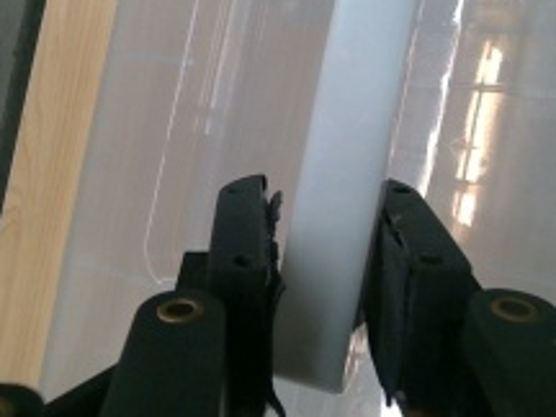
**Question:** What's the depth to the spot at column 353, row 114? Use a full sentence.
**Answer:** Seen from the camera, the spot at column 353, row 114 lies at a depth of 9.1 centimeters.

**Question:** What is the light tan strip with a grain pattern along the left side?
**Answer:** A wood-look edge or board

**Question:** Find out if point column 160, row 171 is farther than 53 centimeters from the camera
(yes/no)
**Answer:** No.

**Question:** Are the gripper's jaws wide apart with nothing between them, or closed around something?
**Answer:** Closed around something

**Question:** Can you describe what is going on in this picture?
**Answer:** A black two-fingered gripper reaches in from the bottom of the view, with its fingers on either side of a long, pale whitish bar. Around the bar is a shiny, translucent plastic-like surface with bright reflections on the right, and a light wood-look strip runs along the left.

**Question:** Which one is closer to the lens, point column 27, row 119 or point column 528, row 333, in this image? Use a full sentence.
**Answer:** In the depth comparison of point column 27, row 119 and point column 528, row 333, the closer one is point column 528, row 333.

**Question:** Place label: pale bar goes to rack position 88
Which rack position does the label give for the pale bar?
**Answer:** Position 88

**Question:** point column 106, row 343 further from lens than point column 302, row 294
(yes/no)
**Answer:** Yes.

